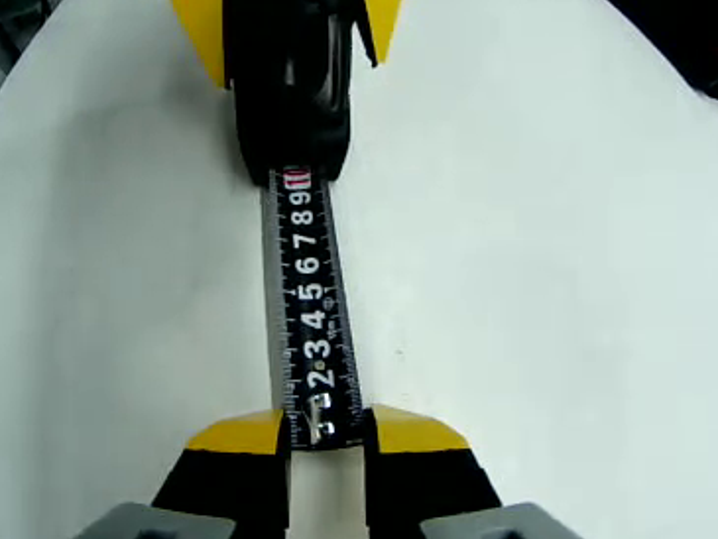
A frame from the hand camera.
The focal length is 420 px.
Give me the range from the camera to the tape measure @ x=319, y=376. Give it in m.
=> Roughly 0.123 m.
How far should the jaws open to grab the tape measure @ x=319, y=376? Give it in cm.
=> Maybe 2.3 cm.
